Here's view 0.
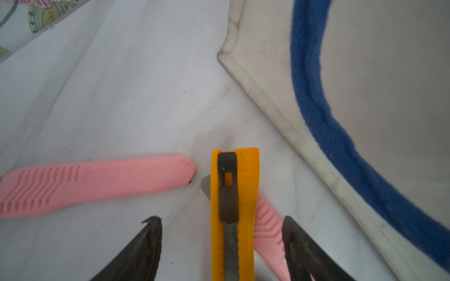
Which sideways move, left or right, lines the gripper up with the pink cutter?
left

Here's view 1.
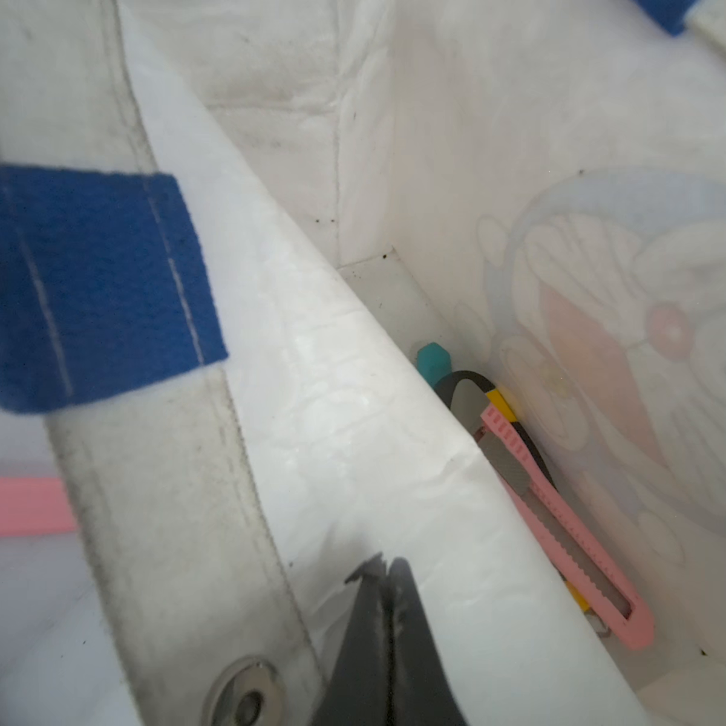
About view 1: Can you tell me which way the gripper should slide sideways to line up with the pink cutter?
right

